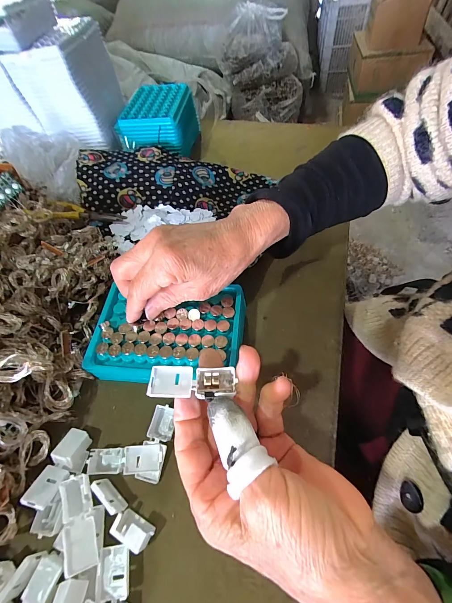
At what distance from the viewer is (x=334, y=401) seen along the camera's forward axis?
0.245 metres

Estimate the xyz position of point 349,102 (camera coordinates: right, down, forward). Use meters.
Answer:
(0.640, -1.029, 1.474)

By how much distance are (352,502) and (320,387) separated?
0.105 metres

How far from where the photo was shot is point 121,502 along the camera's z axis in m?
0.215

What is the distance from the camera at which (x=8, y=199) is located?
33.2 cm

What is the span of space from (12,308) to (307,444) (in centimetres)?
27.9

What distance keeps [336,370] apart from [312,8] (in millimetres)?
2717

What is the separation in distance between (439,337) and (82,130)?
510mm

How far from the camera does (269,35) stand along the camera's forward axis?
1.298m

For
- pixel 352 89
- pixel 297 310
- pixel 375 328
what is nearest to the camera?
pixel 297 310

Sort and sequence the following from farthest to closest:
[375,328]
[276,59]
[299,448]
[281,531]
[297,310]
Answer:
[276,59]
[375,328]
[297,310]
[299,448]
[281,531]

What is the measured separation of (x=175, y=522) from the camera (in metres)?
0.208

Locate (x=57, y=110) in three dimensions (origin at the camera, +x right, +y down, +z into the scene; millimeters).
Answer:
(-235, -266, 398)

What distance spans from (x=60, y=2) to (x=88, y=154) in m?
2.044

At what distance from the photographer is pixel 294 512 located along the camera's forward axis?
0.439 feet

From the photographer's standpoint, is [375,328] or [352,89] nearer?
[375,328]

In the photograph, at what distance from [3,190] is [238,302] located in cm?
29.9

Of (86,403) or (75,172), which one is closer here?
(86,403)

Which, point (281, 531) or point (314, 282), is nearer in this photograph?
point (281, 531)

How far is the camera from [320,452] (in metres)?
0.223

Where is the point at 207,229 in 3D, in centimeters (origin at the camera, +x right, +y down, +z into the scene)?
(-1.4, -5.7, 22.8)

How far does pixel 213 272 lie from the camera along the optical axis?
0.741 feet

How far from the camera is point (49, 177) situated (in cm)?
40.8
